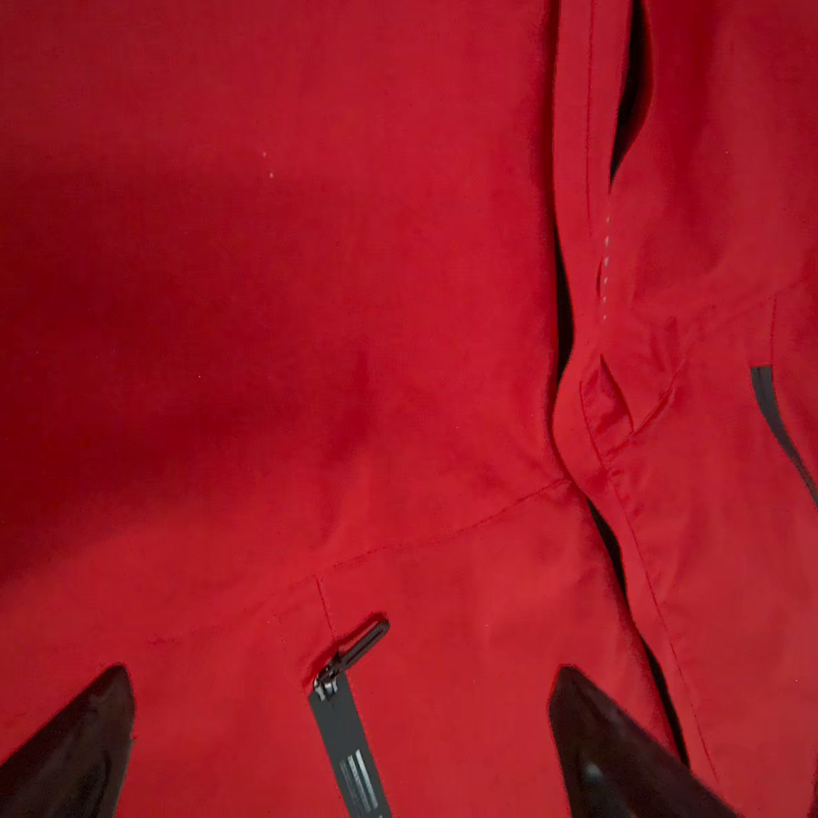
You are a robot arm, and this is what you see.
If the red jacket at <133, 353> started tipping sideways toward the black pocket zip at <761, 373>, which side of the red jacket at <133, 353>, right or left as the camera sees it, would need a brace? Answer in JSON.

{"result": "right"}

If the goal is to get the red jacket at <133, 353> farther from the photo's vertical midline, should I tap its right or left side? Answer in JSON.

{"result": "right"}

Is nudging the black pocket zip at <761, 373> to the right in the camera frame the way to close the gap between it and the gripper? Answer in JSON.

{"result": "no"}

